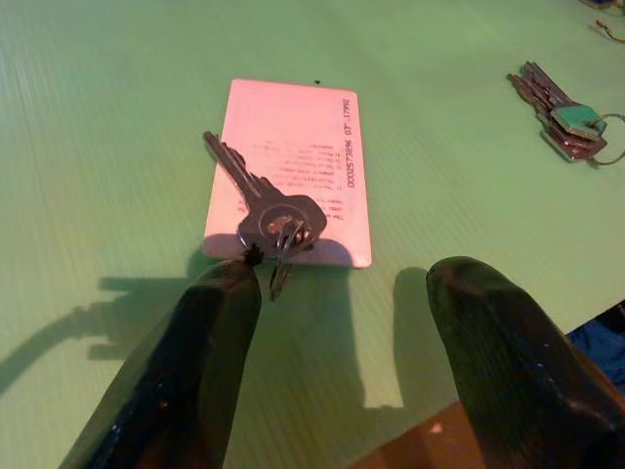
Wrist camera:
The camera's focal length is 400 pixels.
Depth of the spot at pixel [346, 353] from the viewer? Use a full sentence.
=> The spot at pixel [346, 353] is at a depth of 0.112 m.
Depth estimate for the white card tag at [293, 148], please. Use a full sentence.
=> The estimated depth of the white card tag at [293, 148] from the camera is 0.140 m.
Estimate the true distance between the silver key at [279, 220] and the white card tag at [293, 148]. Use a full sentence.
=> Going straight from the silver key at [279, 220] to the white card tag at [293, 148] covers 0.031 m.
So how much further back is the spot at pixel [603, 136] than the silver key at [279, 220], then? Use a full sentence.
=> The depth gap between the silver key at [279, 220] and the farther spot at pixel [603, 136] is 0.046 m.
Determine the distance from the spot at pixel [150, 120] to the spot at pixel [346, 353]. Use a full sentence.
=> The vector from the spot at pixel [150, 120] to the spot at pixel [346, 353] has a length of 0.107 m.
